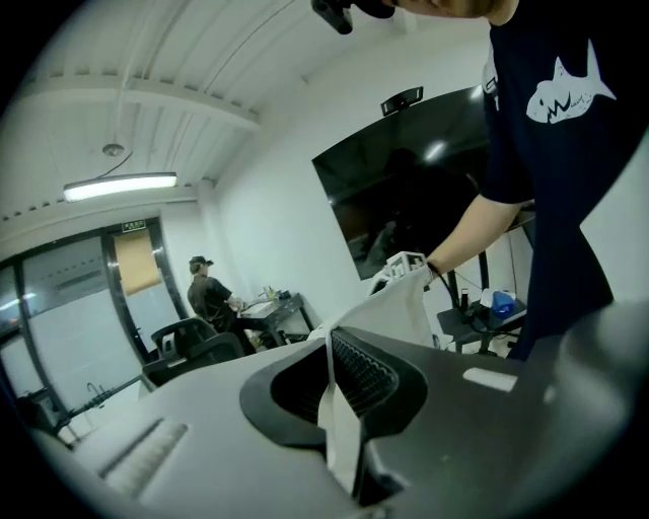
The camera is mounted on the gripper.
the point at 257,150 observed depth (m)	1.47
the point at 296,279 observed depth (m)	1.59
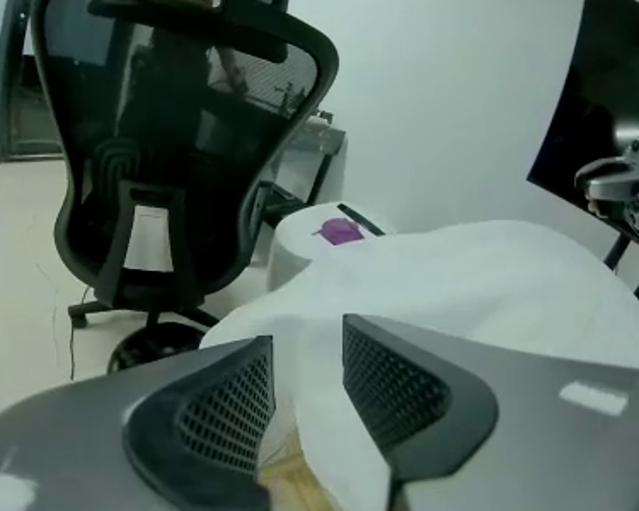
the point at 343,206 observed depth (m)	1.29
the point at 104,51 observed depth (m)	0.22
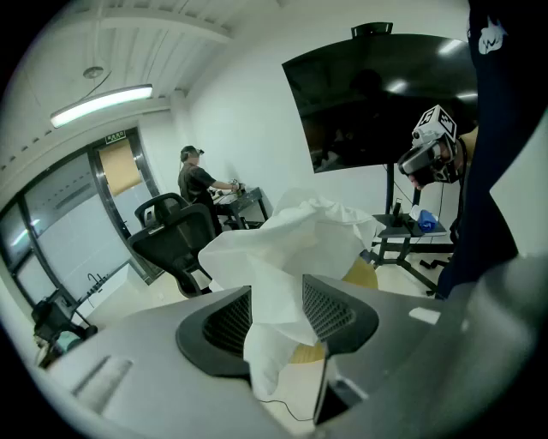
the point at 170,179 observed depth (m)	1.80
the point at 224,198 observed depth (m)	1.64
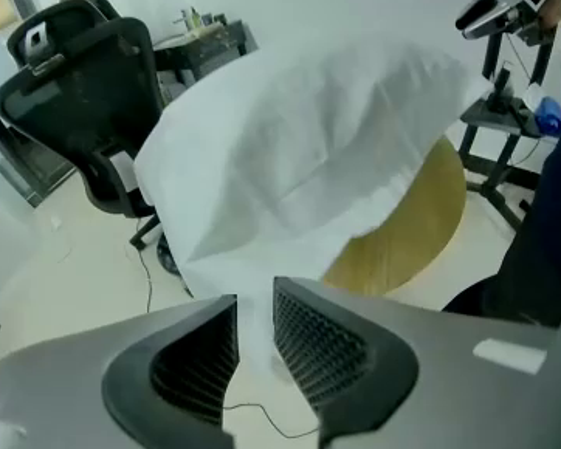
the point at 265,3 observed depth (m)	0.97
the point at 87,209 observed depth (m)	1.55
